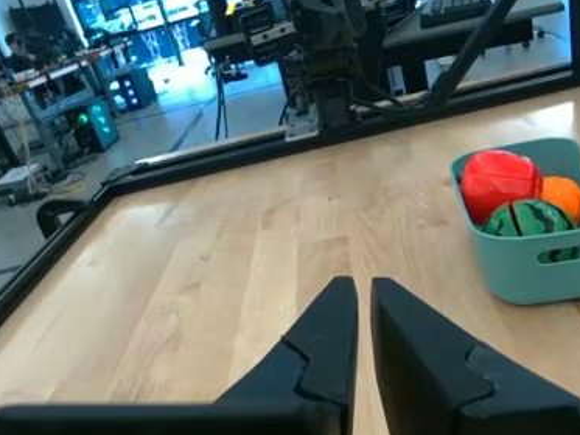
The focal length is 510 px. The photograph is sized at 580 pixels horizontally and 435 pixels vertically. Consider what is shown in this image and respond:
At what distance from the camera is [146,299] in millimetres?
480

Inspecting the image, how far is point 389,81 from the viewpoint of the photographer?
1.067 metres

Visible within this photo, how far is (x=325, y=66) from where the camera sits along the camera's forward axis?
69.6 cm

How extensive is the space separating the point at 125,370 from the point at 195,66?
4730 millimetres

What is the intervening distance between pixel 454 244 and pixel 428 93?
0.375 m

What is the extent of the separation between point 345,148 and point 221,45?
0.634 meters

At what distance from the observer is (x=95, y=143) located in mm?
4412

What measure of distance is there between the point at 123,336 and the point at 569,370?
338mm

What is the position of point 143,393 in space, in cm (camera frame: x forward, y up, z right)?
(35.7, -12.3, -10.2)

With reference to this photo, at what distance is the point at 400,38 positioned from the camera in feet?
3.381

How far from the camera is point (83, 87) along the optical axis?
4487 millimetres

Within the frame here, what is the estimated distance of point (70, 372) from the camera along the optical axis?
1.338 feet

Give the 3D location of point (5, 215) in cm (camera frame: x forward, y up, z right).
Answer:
(386.4, 1.8, -211.8)

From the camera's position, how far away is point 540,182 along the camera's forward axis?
0.348m

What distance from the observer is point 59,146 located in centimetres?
432.6

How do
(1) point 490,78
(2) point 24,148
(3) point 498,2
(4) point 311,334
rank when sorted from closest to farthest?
(4) point 311,334 < (3) point 498,2 < (1) point 490,78 < (2) point 24,148

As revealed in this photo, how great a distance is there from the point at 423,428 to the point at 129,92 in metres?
5.125

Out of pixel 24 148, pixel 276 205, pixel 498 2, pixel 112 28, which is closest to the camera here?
pixel 276 205

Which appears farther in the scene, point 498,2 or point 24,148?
point 24,148

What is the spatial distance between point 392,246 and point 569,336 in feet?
0.569

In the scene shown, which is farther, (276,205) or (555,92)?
(555,92)

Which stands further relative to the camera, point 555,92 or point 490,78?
point 490,78

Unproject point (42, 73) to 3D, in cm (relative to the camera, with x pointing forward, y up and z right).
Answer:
(403.5, 112.7, -193.1)
